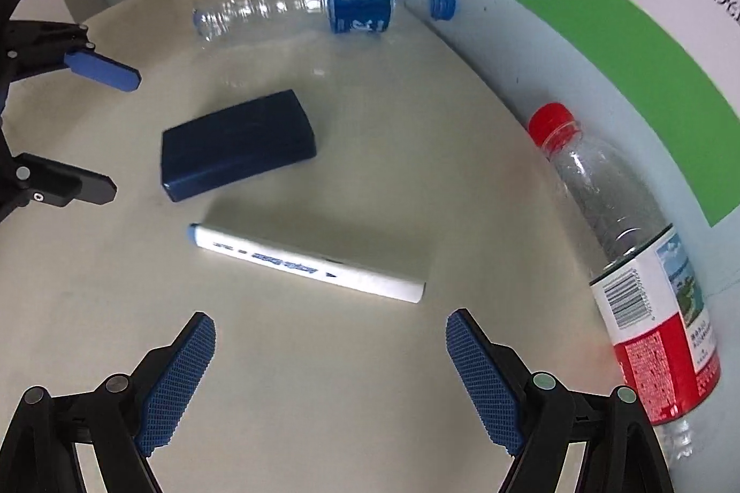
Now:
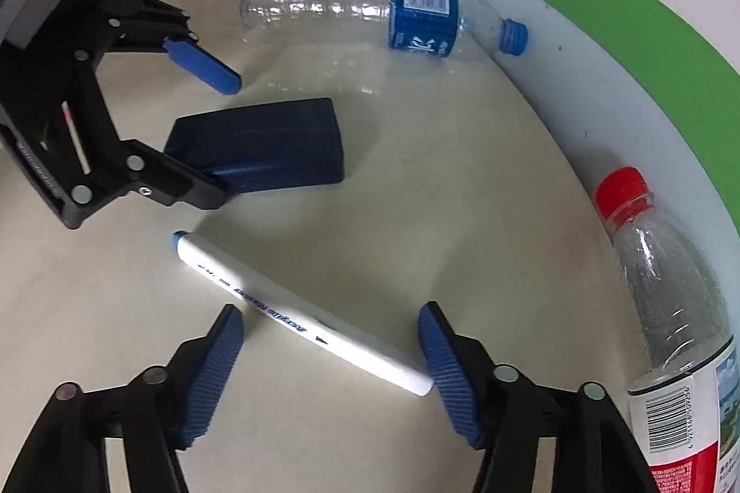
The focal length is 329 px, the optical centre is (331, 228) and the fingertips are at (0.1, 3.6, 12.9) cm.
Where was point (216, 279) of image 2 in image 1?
[235, 252]
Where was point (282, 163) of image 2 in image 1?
[263, 148]
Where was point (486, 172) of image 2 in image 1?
[435, 125]
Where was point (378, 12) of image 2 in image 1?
[318, 4]
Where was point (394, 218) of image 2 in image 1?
[366, 175]
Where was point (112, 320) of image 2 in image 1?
[147, 307]
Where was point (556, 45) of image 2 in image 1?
[481, 6]
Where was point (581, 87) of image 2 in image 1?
[507, 39]
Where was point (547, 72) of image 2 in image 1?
[476, 30]
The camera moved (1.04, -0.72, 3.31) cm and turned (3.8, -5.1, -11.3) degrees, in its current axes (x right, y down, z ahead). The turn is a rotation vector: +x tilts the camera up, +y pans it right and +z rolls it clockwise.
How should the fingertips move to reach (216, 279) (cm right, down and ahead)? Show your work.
Same point in image 1: (235, 252)
Lens distortion: small
Without the rotation = (235, 252) rotated by (-3.8, 5.1, 11.3) degrees = (261, 257)
Shift in x = 261 − 216 = 45 px
Pixels from centre = 261 − 331 = -70 px
Depth = (focal length × move right − pixels from centre × move ahead) / shift = (329 × 1.04 − (-70) × 3.31) / 45 = (342.16 − (-231.7)) / 45 = 573.86 / 45 = 12.8 cm
Right of the camera ≈ -4.7 cm
Down from the camera ≈ 2.1 cm
From the fingertips = (right, down, depth) − fingertips = (-4.7, 2.1, 12.8) − (0.1, 3.6, 12.9) = (-4.8, -1.5, -0.1) cm
Between the fingers? maybe
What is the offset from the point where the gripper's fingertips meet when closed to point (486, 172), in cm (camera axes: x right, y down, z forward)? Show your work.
Same point in image 1: (435, 125)
Lens distortion: too large to triangulate
Depth by eye ≈ 16.0 cm
Right of the camera ≈ 8.3 cm
Down from the camera ≈ -3.0 cm
From the fingertips = (right, down, depth) − fingertips = (8.3, -3.0, 16.0) − (0.1, 3.6, 12.9) = (8.2, -6.6, 3.1) cm
Between the fingers? no
